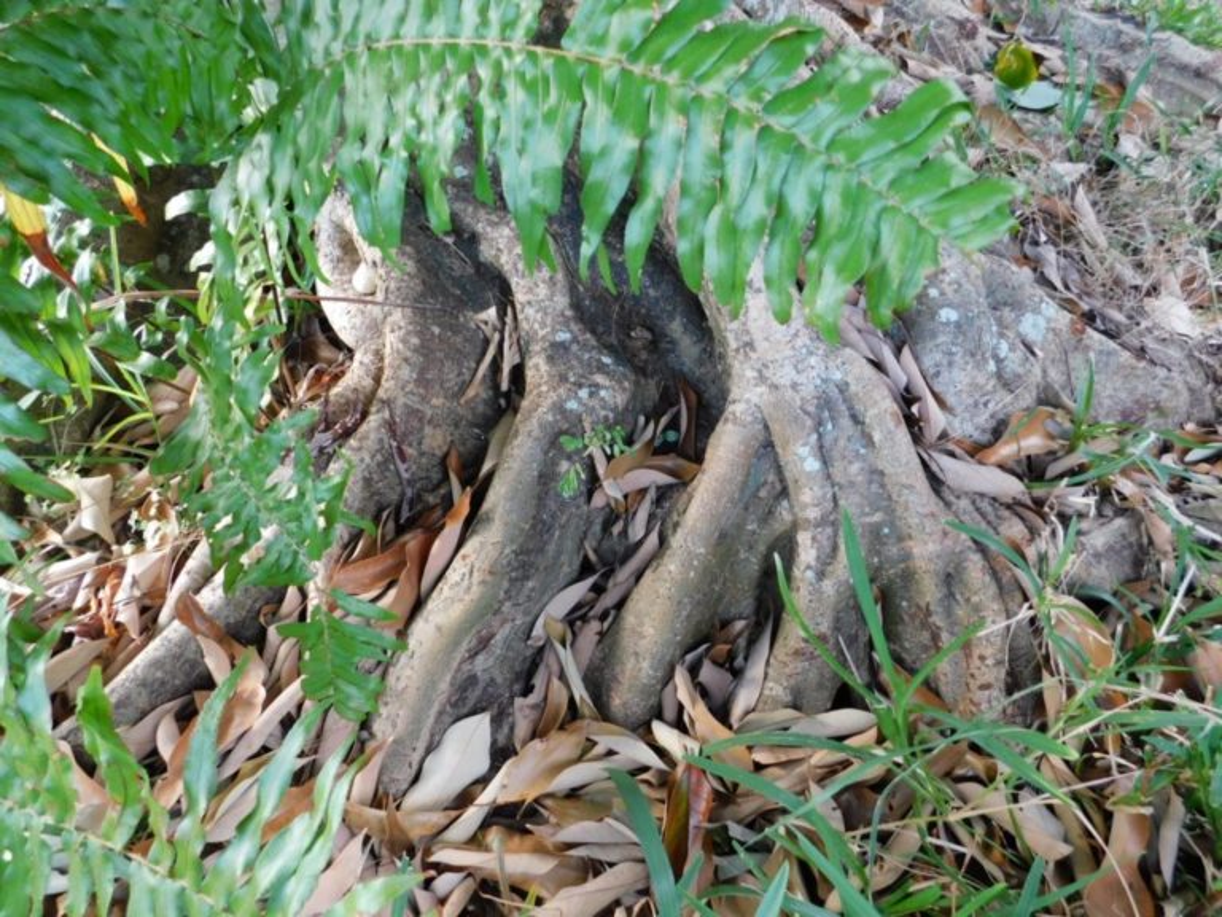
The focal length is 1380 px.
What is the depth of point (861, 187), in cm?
69.6
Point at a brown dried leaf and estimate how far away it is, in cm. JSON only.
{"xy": [516, 868], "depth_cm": 102.0}
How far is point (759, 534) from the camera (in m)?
1.091
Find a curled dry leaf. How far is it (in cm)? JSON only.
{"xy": [686, 815], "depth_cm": 101.1}
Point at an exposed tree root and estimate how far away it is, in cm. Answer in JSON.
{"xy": [506, 524], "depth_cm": 109.1}
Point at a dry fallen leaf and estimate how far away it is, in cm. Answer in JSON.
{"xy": [446, 543], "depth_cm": 111.8}
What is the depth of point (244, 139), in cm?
84.6
